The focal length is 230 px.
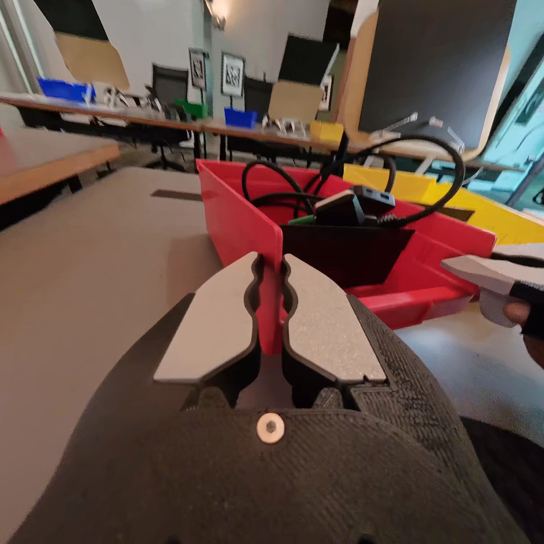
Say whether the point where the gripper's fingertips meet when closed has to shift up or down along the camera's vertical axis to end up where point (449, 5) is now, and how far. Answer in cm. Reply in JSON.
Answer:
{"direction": "up", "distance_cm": 51.5}

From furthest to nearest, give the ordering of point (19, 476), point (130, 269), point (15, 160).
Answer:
1. point (15, 160)
2. point (130, 269)
3. point (19, 476)

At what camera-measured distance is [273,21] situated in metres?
4.026

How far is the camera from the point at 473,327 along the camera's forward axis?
276 millimetres

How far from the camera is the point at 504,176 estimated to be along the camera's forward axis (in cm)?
481.3

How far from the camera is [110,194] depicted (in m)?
0.444

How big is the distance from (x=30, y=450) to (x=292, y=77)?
72.78 inches

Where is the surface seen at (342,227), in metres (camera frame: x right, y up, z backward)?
(0.064, 0.040, -0.208)

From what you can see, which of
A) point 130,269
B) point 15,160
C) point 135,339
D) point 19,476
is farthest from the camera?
point 15,160

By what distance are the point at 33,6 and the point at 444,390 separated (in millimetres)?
5717

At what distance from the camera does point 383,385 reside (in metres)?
0.063

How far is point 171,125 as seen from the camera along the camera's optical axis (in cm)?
141.3

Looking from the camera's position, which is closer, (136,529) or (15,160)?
(136,529)

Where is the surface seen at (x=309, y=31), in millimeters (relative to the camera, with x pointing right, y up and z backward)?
(675, 4362, -4136)

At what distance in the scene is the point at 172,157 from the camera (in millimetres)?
3665

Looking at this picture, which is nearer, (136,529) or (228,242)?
(136,529)

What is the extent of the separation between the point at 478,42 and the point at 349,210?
1.947ft

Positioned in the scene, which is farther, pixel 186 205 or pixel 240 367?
pixel 186 205

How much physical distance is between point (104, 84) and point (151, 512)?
2214mm

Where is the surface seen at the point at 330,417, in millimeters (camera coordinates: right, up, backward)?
(13, -33, -52)

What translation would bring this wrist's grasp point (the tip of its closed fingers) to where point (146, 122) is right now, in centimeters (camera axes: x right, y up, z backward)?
(-77.0, 91.1, -125.8)

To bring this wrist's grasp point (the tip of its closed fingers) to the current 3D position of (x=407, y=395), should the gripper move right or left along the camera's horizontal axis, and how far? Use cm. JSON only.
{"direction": "right", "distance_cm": 3.6}

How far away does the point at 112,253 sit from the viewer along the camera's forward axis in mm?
298

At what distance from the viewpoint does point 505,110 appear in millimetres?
4037

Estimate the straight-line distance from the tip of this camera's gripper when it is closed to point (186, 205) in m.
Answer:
0.372

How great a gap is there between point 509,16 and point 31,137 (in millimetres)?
1014
